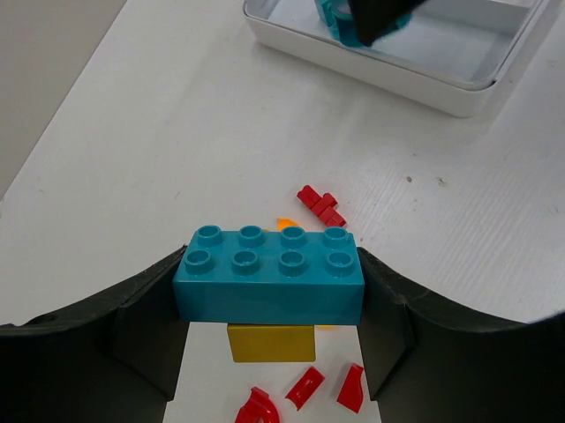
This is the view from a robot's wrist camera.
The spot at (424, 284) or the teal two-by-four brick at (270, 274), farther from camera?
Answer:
Probably the spot at (424, 284).
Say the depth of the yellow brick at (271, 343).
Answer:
The yellow brick at (271, 343) sits about 12.8 centimeters away.
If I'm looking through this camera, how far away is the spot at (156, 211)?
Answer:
40.3 centimeters, roughly.
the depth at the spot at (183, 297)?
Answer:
The depth is 11.8 centimeters.
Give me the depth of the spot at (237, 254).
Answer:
Maybe 12.0 centimeters.
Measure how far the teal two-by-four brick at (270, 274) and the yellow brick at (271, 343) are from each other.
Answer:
Around 3.0 centimeters.
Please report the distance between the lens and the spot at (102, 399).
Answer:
I'd say 7.3 centimeters.
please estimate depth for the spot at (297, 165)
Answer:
It's roughly 35.7 centimeters from the lens.
